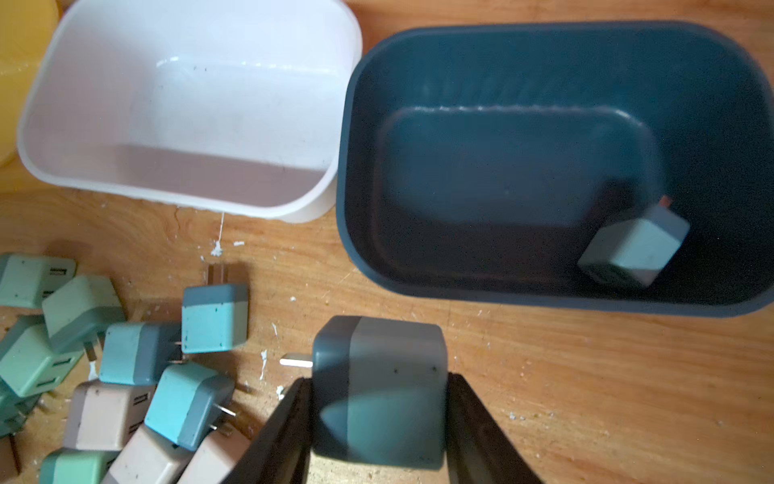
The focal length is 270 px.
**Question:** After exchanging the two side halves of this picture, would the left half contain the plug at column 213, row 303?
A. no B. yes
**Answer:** A.

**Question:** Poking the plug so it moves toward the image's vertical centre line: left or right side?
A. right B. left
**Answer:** B.

